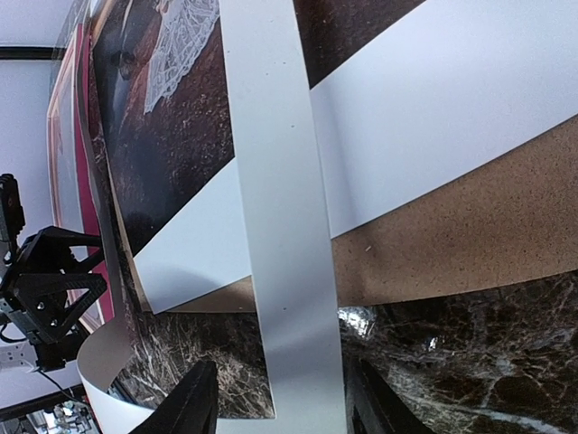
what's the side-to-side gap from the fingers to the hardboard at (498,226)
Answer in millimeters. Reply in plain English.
The lateral move that lines the hand up with the hardboard at (498,226) is 56 mm right.

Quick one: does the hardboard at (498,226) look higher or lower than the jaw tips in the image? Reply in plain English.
The hardboard at (498,226) is higher in the image.

